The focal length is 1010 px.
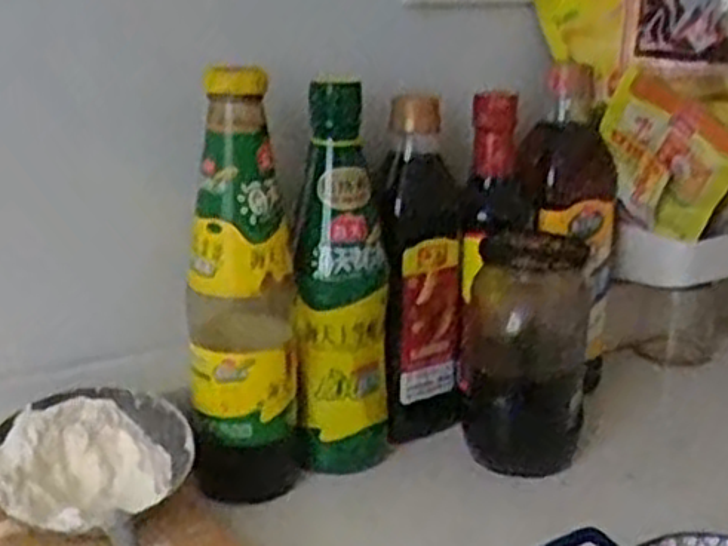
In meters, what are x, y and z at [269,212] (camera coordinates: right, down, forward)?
(-0.057, -0.036, 0.607)

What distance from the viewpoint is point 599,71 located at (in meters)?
0.776

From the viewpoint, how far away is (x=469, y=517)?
647 mm

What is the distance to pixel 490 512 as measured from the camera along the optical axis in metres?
0.653

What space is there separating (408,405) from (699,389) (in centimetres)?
30.8

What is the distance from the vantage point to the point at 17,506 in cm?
55.3

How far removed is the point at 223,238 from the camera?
601 mm

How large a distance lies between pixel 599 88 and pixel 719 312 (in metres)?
0.260

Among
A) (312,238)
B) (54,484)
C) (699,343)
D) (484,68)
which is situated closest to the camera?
(54,484)

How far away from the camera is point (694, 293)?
876 millimetres

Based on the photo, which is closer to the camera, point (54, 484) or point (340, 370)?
point (54, 484)

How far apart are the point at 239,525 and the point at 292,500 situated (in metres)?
0.052

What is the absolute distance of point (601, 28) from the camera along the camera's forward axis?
2.510 feet

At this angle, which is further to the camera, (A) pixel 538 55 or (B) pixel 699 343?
(B) pixel 699 343

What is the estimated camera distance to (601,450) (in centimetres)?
74.1

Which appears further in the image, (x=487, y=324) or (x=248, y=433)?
(x=487, y=324)

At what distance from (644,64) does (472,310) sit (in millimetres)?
225

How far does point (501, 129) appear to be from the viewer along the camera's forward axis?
73.3 centimetres

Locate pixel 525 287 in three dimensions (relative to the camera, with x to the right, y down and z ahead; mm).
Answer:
(107, 9, 674)

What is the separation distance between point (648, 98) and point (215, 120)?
334 mm

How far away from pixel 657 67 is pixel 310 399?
1.160ft

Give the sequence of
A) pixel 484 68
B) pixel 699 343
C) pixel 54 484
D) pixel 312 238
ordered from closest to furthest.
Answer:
pixel 54 484, pixel 312 238, pixel 484 68, pixel 699 343

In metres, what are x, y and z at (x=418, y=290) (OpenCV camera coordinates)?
(0.038, 0.012, 0.710)
